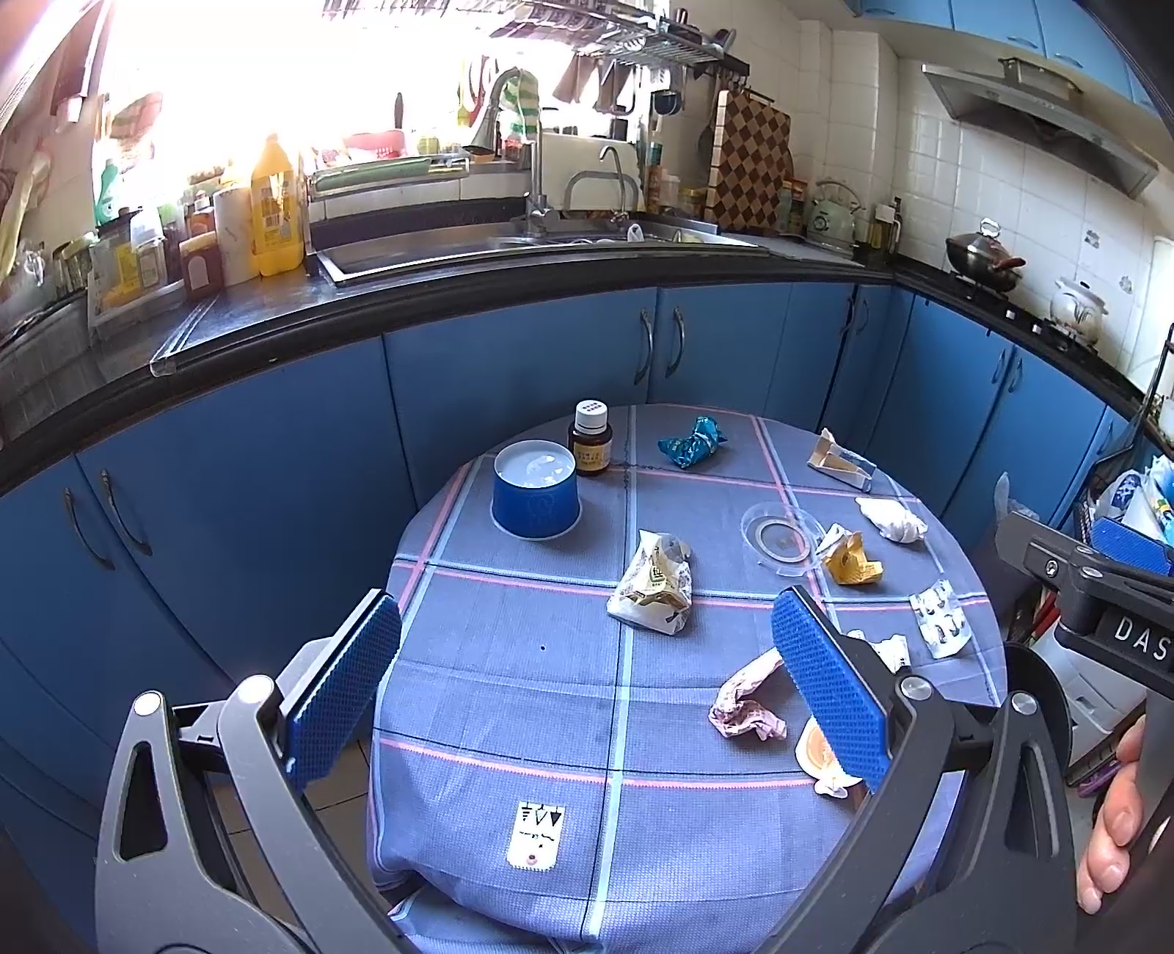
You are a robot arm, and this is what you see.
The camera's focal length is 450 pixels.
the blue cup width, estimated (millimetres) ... 71
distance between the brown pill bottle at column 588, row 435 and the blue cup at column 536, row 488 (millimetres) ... 99
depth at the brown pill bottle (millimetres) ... 439
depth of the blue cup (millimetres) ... 365
